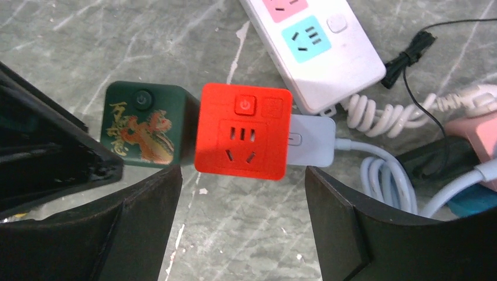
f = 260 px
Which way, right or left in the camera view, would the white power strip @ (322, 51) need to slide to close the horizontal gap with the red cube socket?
left
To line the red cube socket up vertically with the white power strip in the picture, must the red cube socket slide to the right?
yes
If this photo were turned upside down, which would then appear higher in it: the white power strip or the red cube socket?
the red cube socket
